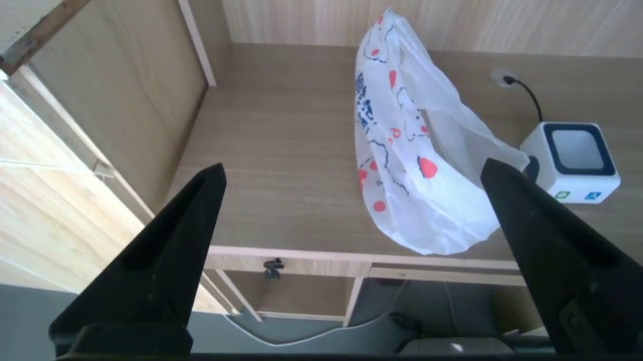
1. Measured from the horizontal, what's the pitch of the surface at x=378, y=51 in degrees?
Around 65 deg
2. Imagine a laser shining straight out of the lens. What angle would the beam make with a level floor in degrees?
Around 55 deg
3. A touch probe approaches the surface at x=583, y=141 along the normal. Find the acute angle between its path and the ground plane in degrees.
Around 81 deg
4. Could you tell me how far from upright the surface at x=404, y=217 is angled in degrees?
Around 76 deg
